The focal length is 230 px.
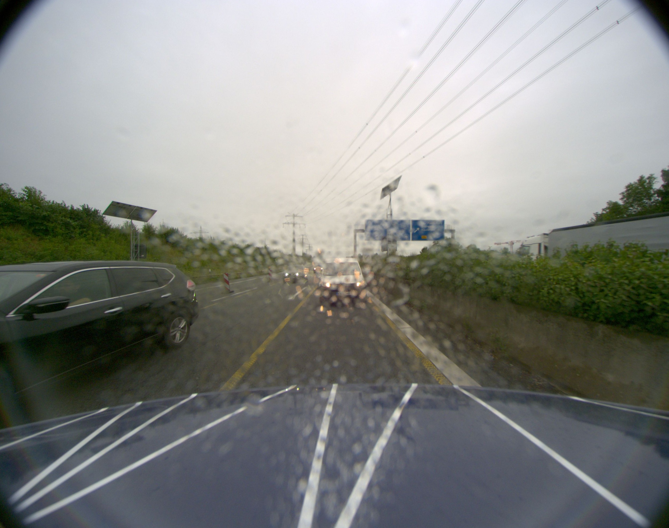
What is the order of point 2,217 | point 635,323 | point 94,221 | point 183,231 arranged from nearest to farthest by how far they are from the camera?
point 635,323
point 2,217
point 94,221
point 183,231

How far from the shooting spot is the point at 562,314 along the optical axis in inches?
110

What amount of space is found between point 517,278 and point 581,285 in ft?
2.89

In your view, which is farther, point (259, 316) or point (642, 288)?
point (259, 316)

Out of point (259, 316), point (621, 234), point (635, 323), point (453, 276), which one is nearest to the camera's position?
point (635, 323)

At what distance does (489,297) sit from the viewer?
4.13 m

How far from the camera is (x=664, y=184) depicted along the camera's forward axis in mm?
24129

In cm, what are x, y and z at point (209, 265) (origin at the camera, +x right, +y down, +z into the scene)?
(-1822, -10, 3387)

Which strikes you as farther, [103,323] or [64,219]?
[64,219]

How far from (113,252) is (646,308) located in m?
28.4

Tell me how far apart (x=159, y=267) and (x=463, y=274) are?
2740cm

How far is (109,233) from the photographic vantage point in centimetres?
2366

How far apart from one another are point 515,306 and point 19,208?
2995cm

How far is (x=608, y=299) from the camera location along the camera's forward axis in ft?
8.26

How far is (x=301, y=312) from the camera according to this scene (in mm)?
8263

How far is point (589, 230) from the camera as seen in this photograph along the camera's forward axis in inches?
543

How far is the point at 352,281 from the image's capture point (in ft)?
29.2

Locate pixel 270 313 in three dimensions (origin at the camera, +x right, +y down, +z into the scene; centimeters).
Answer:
(-225, 162, 809)

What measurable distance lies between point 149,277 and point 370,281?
1300 centimetres

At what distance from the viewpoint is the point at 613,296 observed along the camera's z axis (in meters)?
2.40

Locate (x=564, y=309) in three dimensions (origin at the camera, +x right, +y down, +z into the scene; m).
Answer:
(2.67, 0.50, 2.74)

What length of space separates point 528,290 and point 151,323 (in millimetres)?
5861

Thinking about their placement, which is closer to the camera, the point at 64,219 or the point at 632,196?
the point at 64,219
